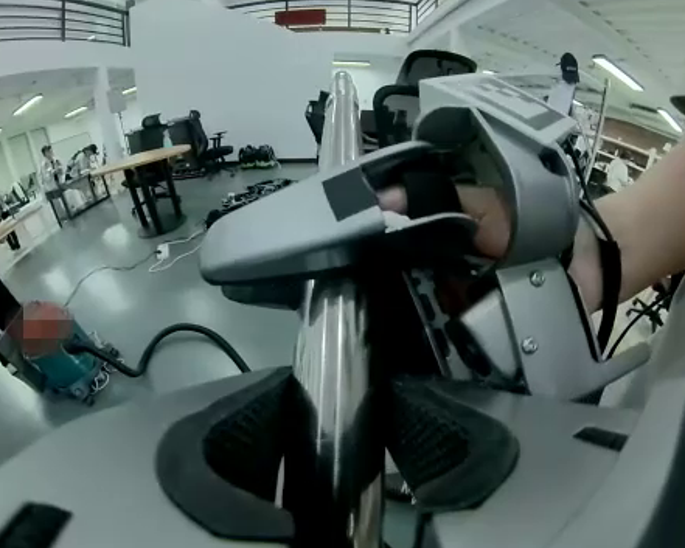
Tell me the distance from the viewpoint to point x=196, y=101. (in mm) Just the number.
3309

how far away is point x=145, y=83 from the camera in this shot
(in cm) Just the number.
287.8

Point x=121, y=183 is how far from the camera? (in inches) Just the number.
86.4

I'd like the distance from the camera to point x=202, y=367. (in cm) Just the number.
100.4

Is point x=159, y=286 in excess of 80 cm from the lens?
Yep

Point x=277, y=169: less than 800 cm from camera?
Yep

